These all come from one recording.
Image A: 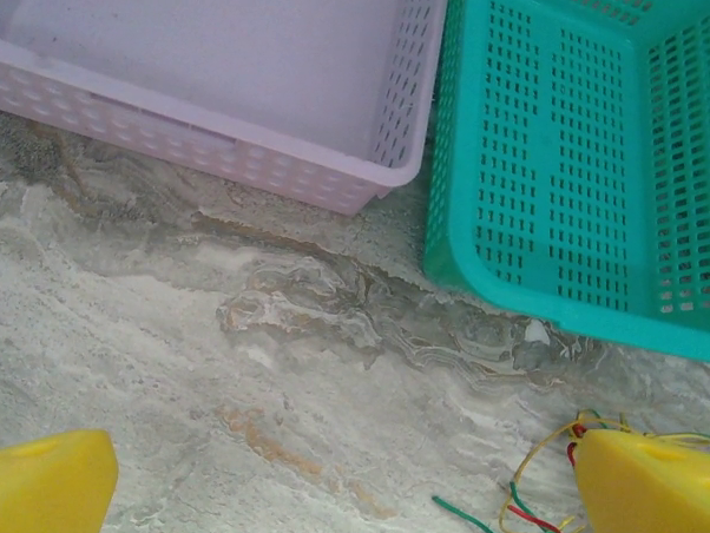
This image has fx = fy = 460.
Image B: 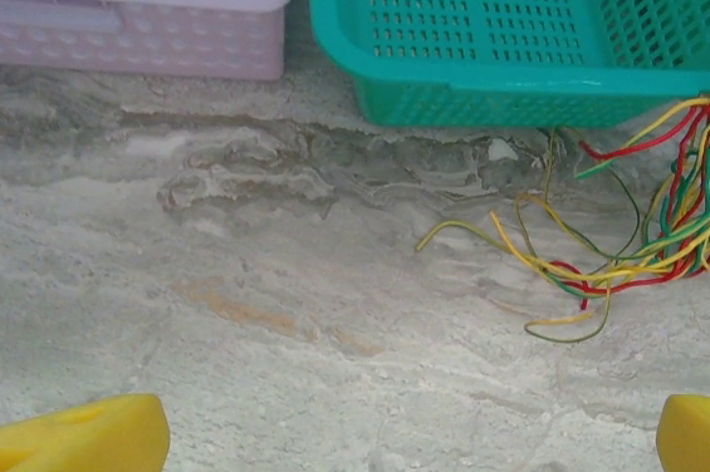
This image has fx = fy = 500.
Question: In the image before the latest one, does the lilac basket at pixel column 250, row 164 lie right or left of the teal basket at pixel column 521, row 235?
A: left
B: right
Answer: A: left

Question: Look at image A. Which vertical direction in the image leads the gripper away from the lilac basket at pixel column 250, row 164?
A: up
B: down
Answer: B: down

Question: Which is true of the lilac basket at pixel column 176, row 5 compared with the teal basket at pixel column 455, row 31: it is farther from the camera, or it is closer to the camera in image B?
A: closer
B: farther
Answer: A: closer

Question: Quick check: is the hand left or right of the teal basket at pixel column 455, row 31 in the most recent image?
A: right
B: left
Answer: B: left

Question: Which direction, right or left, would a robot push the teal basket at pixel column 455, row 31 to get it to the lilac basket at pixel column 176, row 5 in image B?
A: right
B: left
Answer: B: left

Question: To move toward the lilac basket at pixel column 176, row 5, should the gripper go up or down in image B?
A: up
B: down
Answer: A: up

